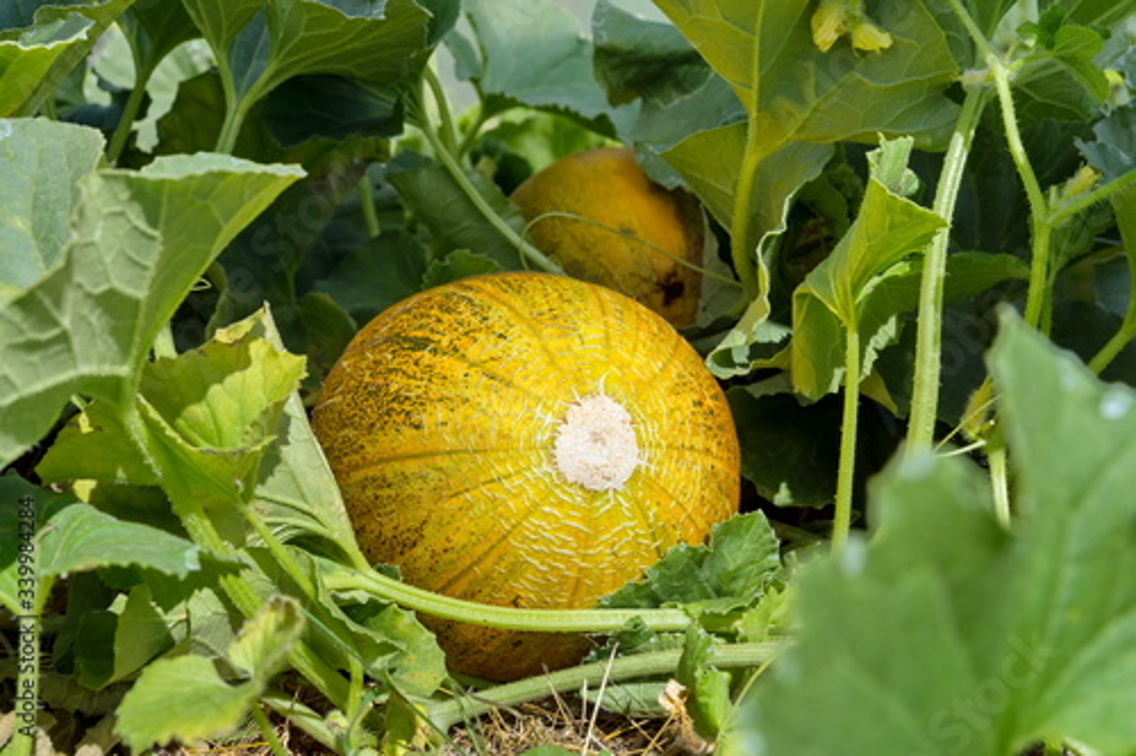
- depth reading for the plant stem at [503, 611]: 82.6 centimeters
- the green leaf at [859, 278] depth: 84.6 centimeters
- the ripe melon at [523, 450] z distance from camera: 86.4 centimeters
